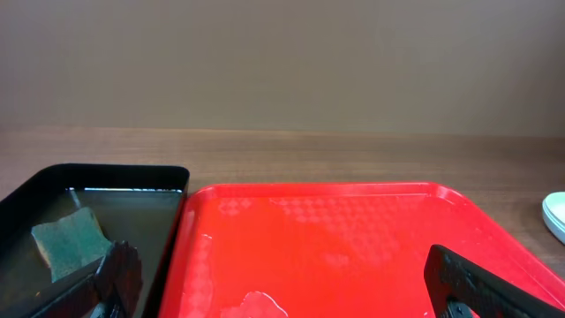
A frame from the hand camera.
The left-right offset of the red tray at [293, 251] with respect to the end effector is 11 mm to the right.
From the fingertips, the distance to the green sponge at [71, 242] comes to 287 mm.
